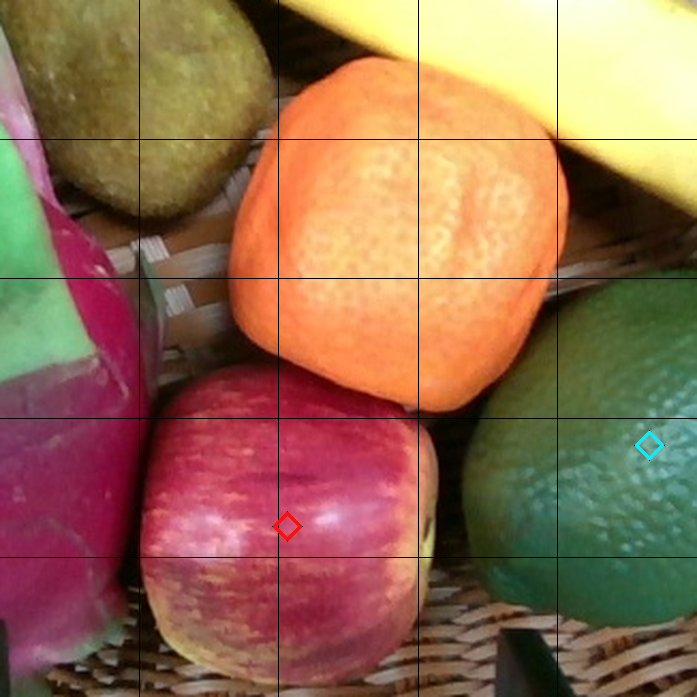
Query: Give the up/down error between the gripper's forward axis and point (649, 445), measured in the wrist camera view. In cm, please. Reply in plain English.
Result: Should be 4.6 centimetres up.
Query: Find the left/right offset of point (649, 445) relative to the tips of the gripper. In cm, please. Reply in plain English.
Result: Should be 7.6 centimetres to the right.
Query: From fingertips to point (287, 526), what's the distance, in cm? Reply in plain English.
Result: My estimate: 3.0 centimetres.
